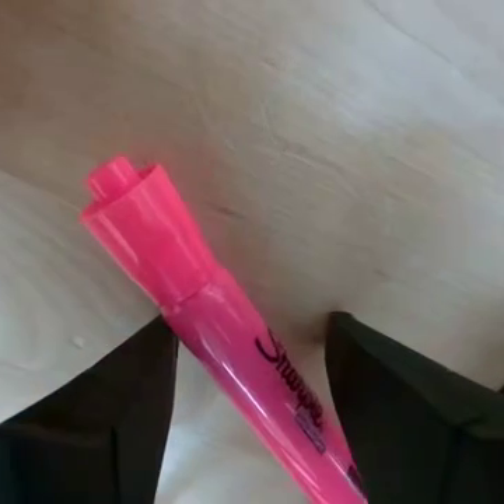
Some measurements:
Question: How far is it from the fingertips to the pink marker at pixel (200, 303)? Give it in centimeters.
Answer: 2.2

